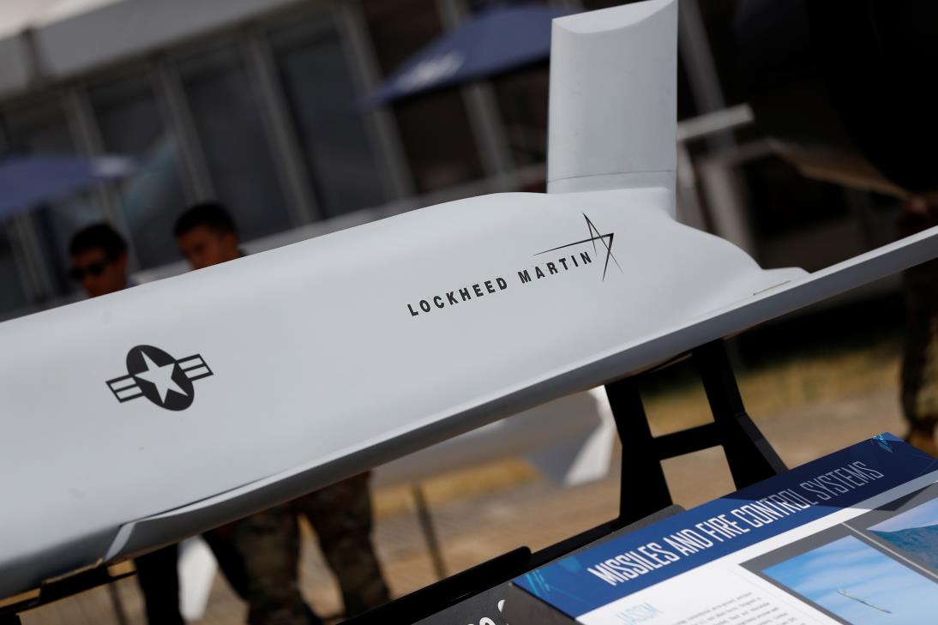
> Let's figure out how wide the blurred person in background at (320, 507) is. I need it in feet.
Roughly 1.5 feet
> The stand leg at (636, 455) less wide than 0.1 feet? Answer yes or no.
No
> closer to camera: the stand leg at (636, 455) or the man wearing sunglasses at (99, 260)?
The stand leg
> Estimate depth: the blurred person in background at (320, 507). I need it in feet.
Roughly 15.7 feet
